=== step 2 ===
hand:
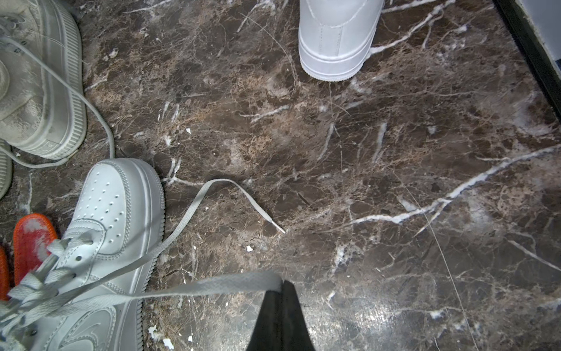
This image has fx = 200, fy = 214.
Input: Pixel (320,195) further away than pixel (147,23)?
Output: Nope.
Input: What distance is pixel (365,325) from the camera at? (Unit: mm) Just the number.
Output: 191
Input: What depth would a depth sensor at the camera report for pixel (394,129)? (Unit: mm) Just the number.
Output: 208
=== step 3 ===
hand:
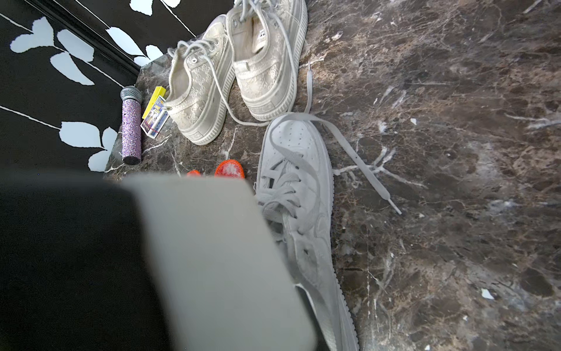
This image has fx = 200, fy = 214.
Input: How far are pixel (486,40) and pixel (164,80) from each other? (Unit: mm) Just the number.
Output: 634
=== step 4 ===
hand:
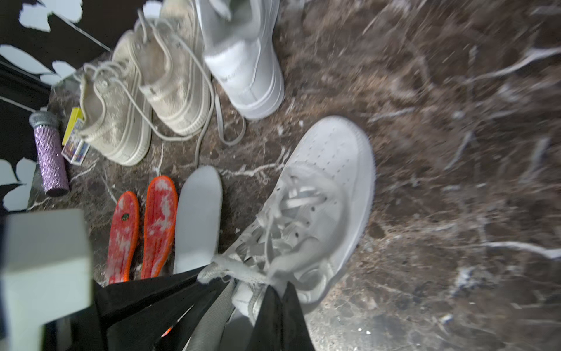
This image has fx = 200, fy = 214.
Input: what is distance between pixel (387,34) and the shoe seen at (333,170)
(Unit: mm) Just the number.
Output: 196
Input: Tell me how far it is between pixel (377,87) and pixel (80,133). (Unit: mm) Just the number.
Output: 434
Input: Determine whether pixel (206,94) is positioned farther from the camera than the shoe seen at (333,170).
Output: Yep.
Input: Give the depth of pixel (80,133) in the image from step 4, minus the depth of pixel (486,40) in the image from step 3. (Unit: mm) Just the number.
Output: 101
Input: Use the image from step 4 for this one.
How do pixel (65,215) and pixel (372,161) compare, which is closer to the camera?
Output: pixel (65,215)
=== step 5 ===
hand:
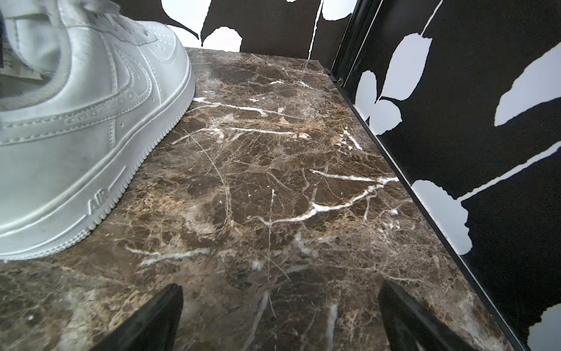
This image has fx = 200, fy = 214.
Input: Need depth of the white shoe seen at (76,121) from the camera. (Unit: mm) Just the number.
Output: 118
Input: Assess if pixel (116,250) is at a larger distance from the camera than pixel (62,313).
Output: Yep.
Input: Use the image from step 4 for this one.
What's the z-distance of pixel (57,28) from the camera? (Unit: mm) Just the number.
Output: 460
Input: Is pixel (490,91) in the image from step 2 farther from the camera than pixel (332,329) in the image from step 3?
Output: Yep.
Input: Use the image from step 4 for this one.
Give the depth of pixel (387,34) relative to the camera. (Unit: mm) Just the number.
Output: 248
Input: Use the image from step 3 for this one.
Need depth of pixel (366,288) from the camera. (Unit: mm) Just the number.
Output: 196
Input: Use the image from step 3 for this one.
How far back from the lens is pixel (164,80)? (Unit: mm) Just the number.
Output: 537
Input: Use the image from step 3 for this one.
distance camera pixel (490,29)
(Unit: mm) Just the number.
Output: 205
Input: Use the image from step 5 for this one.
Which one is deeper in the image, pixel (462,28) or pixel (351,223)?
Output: pixel (462,28)
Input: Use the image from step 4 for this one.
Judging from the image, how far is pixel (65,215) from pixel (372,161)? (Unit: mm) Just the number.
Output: 220
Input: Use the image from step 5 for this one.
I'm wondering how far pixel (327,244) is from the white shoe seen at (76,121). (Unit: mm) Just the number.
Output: 199
